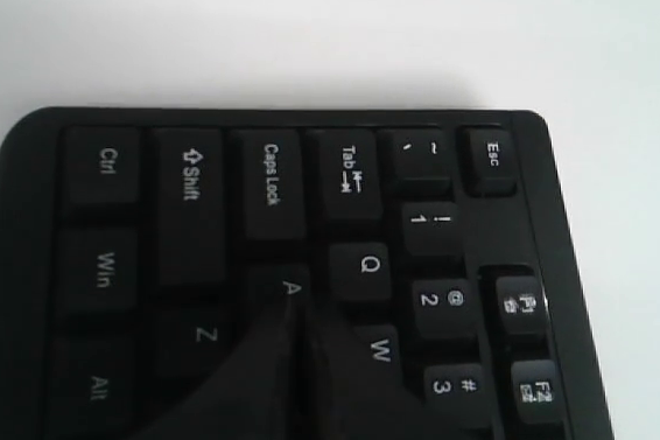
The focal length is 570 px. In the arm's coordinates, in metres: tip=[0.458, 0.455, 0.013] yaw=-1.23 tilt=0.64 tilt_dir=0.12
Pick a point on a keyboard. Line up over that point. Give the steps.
Keyboard: pixel (144, 229)
Spot straight below the gripper: (281, 365)
Gap right in the picture ≈ -0.035 m
Gap up in the picture ≈ 0.028 m
Picture right, in the arm's axes = (cos(yaw), sin(yaw)) = (cos(-1.23), sin(-1.23)) = (0.334, -0.942)
Picture up, in the arm's axes = (-sin(yaw), cos(yaw)) = (0.942, 0.334)
Move = gap right * picture right + gap up * picture up = -0.035 * (0.334, -0.942) + 0.028 * (0.942, 0.334) = (0.015, 0.042) m
Target = tip + move = (0.458, 0.455) + (0.015, 0.042) = (0.473, 0.497) m
Distance to move = sqrt(0.015^2 + 0.042^2) = 0.045 m
Lined up before the move (within 0.02 m)? 0.045 >= 0.02, so no
